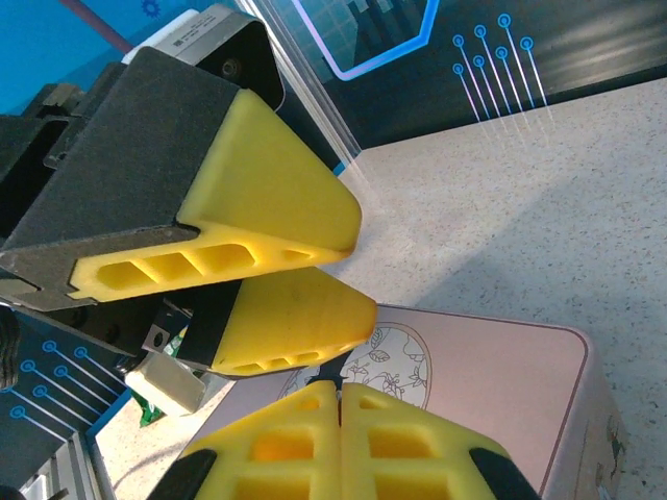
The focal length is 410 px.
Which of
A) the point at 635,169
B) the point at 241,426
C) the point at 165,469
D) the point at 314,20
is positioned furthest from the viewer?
the point at 314,20

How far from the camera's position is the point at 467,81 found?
64.6cm

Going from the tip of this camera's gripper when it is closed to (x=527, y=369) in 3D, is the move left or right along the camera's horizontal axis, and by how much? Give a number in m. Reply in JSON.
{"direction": "right", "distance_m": 0.094}

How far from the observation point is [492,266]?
1.294 feet

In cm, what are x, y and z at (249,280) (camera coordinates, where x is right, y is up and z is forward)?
(-3.5, -1.1, 16.6)

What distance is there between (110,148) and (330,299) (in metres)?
0.094

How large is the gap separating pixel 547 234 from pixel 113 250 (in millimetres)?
392

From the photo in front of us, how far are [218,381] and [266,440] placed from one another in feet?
1.583

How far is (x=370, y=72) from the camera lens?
29.64 inches

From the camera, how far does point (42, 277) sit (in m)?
0.081

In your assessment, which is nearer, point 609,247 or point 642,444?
point 642,444

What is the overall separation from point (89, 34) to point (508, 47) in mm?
635

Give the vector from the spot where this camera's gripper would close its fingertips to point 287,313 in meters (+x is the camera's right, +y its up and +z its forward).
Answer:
(-0.020, 0.012, 0.063)

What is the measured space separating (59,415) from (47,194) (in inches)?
28.24

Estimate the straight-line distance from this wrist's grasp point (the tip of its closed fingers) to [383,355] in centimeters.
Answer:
17.4

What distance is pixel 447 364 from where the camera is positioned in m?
0.229

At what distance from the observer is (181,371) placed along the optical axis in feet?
1.629

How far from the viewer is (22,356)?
1.962 feet

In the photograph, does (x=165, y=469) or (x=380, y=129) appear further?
(x=380, y=129)

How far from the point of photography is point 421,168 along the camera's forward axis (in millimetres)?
650

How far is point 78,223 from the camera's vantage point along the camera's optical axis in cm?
7.4

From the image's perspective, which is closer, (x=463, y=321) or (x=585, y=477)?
(x=585, y=477)

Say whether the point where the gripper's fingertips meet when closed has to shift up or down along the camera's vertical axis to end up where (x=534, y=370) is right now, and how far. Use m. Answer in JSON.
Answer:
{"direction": "down", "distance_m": 0.022}

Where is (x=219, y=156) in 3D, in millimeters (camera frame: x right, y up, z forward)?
(-22, 18, 77)

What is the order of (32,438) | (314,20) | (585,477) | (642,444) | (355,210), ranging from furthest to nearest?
(314,20) > (32,438) > (642,444) > (585,477) > (355,210)

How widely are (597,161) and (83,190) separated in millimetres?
478

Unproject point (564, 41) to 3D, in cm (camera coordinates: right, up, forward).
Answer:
(29.7, 27.6, 52.3)
